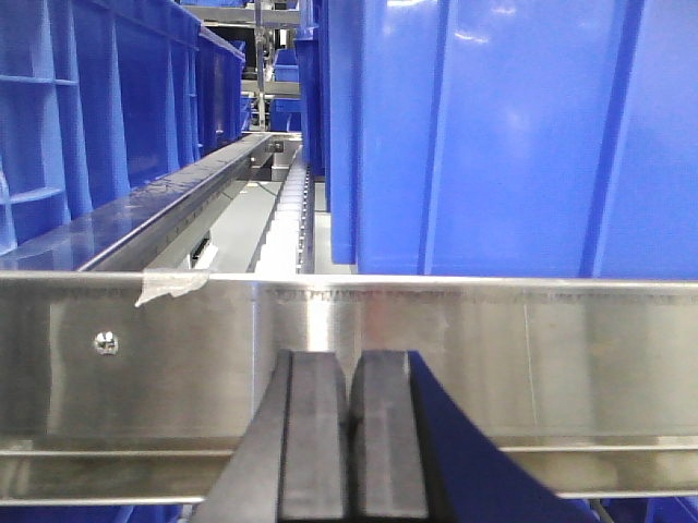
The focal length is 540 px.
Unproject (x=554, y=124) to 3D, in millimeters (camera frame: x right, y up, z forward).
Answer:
(84, 48, 221)

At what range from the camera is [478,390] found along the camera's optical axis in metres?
0.214

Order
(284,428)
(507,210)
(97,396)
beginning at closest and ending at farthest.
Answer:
(284,428), (97,396), (507,210)

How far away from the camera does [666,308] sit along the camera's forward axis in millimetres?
220

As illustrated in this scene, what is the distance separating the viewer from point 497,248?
231 millimetres

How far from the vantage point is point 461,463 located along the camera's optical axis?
0.248 ft

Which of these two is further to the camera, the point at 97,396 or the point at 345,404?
the point at 97,396

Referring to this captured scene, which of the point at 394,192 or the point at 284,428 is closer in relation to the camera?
the point at 284,428

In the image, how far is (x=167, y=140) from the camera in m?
0.487

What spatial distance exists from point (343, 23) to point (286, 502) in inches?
6.08

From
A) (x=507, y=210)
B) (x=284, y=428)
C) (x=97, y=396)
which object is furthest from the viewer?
(x=507, y=210)

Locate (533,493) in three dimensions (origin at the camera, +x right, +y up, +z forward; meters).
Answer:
(0.024, -0.032, 0.070)

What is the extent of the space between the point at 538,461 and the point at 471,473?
0.543ft

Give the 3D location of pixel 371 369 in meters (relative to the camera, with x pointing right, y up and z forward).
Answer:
(0.004, -0.024, 0.102)

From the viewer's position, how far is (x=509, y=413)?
0.702ft

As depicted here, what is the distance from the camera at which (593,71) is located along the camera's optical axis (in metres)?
0.214

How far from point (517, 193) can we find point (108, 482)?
199mm

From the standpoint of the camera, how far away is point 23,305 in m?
0.197

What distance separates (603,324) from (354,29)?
0.147m

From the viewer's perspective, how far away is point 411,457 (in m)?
0.082

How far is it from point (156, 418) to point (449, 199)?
5.63 inches

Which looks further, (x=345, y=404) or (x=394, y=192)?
(x=394, y=192)

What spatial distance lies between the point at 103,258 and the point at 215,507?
0.198 meters
